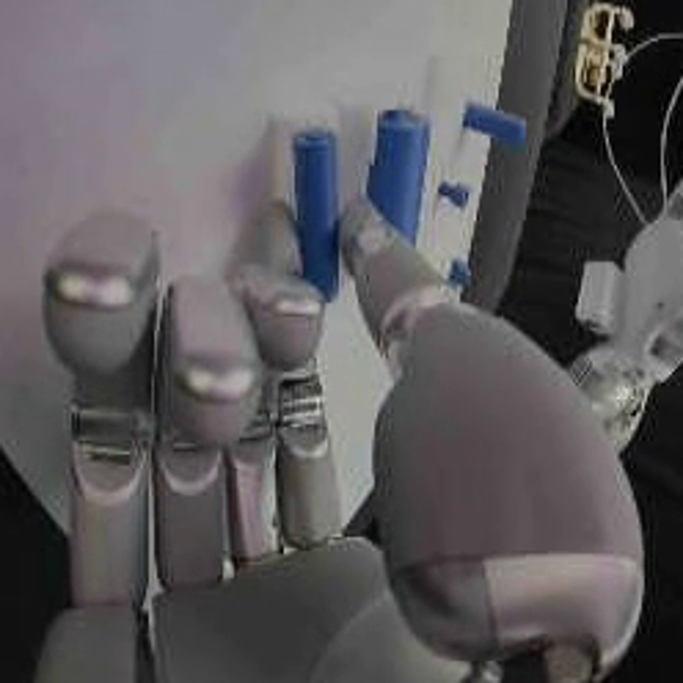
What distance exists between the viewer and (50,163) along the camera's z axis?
0.07 meters

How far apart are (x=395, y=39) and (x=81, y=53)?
0.428 feet

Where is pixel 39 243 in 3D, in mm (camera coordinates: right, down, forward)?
(-71, -18, 69)

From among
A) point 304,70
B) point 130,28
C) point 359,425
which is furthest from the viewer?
point 359,425

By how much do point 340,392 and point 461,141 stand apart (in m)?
0.17

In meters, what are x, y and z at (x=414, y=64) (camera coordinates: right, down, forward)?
(0.036, -0.110, 0.162)

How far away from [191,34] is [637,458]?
1374 mm

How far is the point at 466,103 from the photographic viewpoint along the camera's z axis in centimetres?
22.4

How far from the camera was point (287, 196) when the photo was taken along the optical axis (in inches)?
5.14

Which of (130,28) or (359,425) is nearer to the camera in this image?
(130,28)

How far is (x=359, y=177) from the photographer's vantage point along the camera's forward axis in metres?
0.16

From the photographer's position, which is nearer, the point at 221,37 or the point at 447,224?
the point at 221,37

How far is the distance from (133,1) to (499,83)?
1.063 ft

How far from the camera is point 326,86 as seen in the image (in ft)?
0.41

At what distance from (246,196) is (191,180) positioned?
0.072 feet

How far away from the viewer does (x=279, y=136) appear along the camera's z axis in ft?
0.39

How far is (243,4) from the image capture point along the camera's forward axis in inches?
3.41

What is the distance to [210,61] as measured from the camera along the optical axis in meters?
0.09

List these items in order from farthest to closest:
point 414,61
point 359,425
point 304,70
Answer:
point 359,425
point 414,61
point 304,70

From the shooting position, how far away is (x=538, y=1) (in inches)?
12.39

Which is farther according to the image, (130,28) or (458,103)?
(458,103)

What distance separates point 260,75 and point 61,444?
10.9cm

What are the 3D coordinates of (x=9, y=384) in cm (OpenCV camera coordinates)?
(-8.6, 0.9, 7.3)
